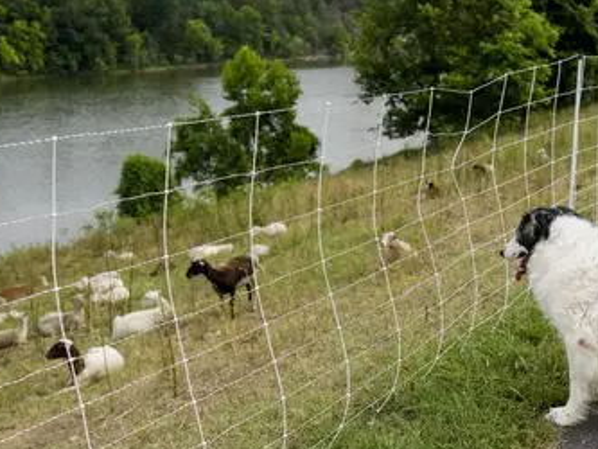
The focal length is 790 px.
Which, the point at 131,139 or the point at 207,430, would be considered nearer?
the point at 207,430

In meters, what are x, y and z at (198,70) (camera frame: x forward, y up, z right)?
(74.64, 14.57, -9.54)

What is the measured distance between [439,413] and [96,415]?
7.03ft

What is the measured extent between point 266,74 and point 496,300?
28562 mm

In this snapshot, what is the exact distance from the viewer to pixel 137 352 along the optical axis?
6082 mm

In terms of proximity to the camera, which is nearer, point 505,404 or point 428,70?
point 505,404

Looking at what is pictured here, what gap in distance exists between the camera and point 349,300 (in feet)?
20.1

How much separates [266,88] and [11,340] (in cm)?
2632

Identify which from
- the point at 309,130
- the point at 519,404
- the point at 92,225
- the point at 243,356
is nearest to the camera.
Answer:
the point at 519,404

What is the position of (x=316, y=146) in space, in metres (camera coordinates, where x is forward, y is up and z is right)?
(30.27, 3.00, 0.68)

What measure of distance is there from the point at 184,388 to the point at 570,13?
24.5 metres

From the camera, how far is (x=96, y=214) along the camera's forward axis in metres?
19.9

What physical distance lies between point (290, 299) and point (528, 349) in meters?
2.65

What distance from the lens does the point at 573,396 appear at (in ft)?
11.5

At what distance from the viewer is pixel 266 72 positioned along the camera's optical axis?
32976 mm

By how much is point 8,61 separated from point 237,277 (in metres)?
9.30

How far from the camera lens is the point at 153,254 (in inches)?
452

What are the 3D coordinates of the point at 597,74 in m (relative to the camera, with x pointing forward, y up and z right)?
(23.52, 4.47, 8.86)

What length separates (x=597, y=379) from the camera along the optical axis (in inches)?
137

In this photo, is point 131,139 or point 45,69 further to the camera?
point 45,69

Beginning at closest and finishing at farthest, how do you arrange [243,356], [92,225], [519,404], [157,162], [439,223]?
[519,404] → [243,356] → [439,223] → [92,225] → [157,162]

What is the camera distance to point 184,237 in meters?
11.8

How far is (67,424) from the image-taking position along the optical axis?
15.5 ft
